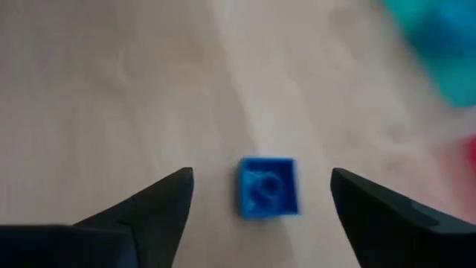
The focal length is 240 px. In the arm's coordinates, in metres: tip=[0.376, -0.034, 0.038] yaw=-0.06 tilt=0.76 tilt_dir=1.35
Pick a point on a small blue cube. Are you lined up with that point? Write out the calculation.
Small blue cube: at (268, 187)
Going straight down, the gripper lands at: (251, 186)
Error right in the picture ~ 0.010 m
Error up in the picture ~ 0.000 m
Picture right, in the arm's axes = (cos(yaw), sin(yaw)) = (cos(-0.06), sin(-0.06)) = (0.998, -0.060)
Picture up, in the arm's axes = (-sin(yaw), cos(yaw)) = (0.060, 0.998)
Move = error right * picture right + error up * picture up = 0.010 * (0.998, -0.060) + 0.000 * (0.060, 0.998) = (0.010, -0.001) m
New position = tip + move = (0.376, -0.034) + (0.010, -0.001) = (0.386, -0.035) m
Length of the move = sqrt(0.010**2 + (-0.001)**2) = 0.010 m
Lined up (within 0.02 m)? 0.010 < 0.02, so yes
